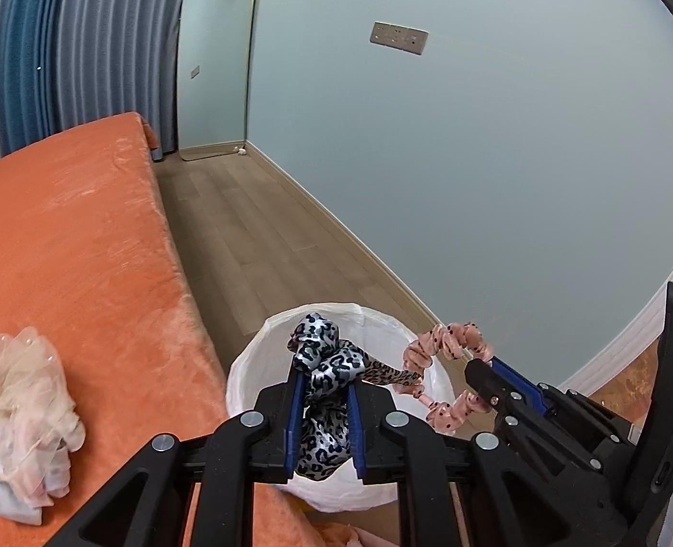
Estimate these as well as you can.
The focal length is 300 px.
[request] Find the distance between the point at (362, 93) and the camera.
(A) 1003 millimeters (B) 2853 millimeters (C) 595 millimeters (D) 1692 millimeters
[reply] A
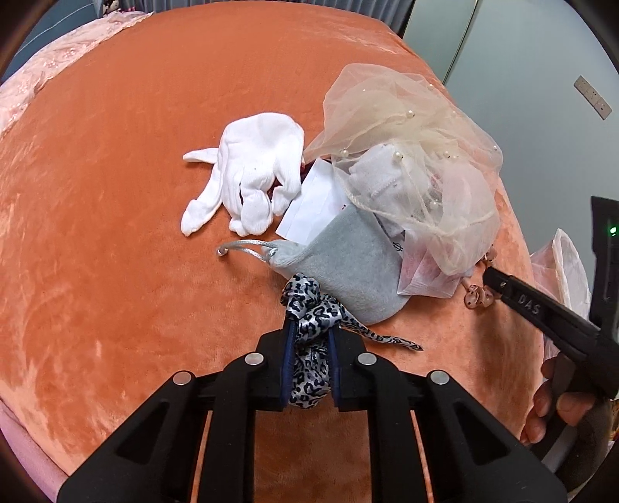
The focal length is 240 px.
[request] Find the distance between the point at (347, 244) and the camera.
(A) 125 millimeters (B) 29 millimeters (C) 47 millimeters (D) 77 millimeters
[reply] A
